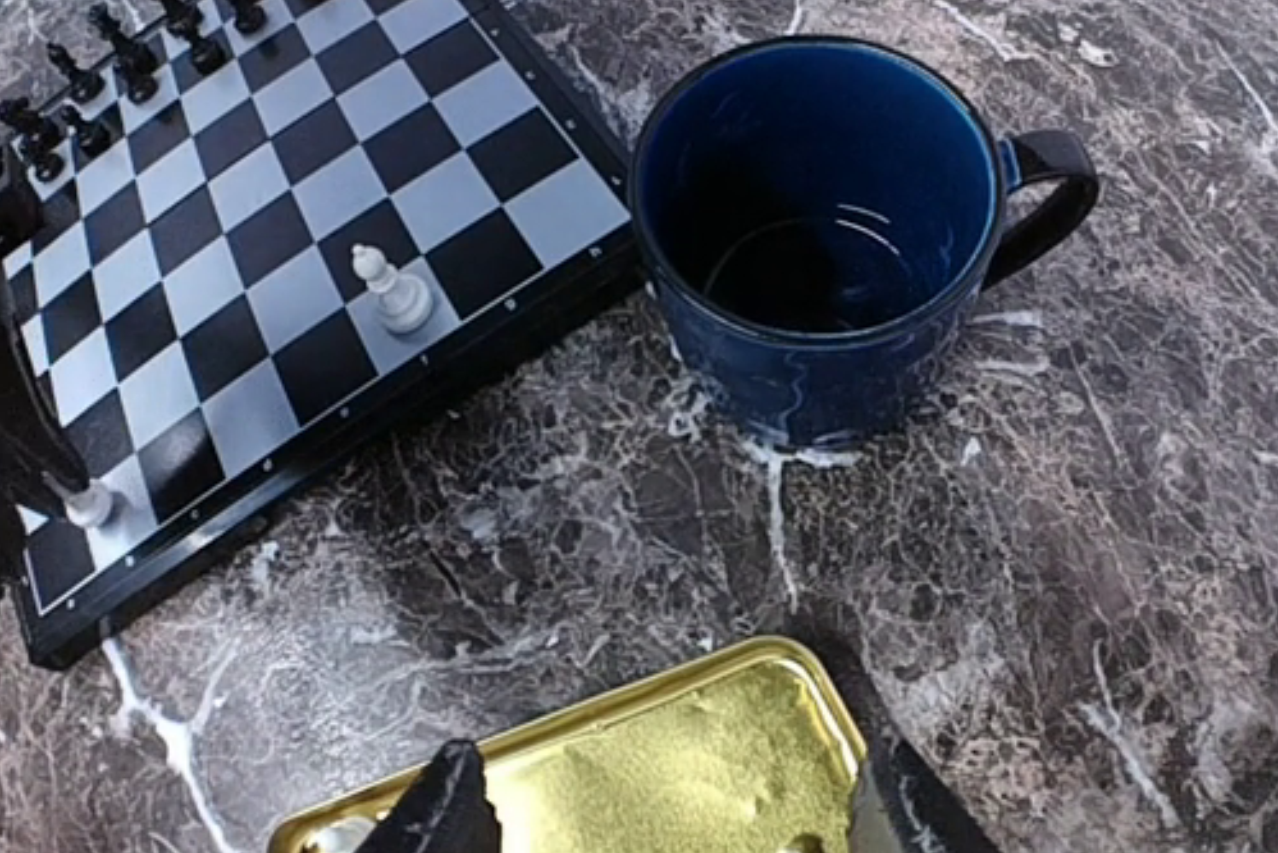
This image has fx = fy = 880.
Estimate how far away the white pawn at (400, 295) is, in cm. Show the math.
Physical size ≈ 2.8 cm
Opposite edges: (376, 250), (417, 327)
Size in the image = √((417 - 376)² + (327 - 250)²) = 87 px
Depth = focal length · physical size / size in the image = 880 · 2.8 / 87 = 28.3 cm
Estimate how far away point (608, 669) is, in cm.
23.7
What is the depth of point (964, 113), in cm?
20.2
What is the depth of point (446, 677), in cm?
24.1
